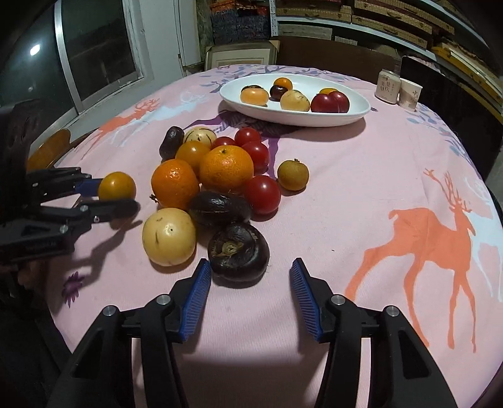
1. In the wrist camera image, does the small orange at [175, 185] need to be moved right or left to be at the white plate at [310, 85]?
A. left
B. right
B. right
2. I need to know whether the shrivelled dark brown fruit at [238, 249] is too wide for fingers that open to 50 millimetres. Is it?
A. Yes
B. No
B. No
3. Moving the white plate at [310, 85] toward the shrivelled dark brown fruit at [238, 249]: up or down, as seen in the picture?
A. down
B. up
A. down
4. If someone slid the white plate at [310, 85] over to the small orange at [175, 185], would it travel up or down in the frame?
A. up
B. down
B. down
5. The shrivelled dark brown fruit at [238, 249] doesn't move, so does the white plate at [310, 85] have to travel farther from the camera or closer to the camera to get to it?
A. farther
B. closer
B. closer
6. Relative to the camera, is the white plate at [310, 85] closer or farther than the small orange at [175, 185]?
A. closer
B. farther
B. farther
